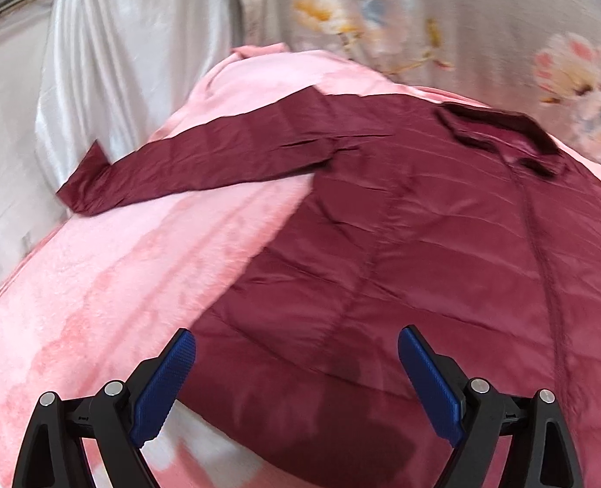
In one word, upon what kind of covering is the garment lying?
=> Blanket
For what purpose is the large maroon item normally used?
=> Keeping the wearer warm
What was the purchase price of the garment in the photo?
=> The photo cannot show that.
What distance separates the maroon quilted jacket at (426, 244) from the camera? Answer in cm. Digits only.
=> 20.0
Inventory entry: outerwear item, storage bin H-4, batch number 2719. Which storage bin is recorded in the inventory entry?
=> Bin H-4
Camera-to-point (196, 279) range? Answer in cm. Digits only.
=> 20.2
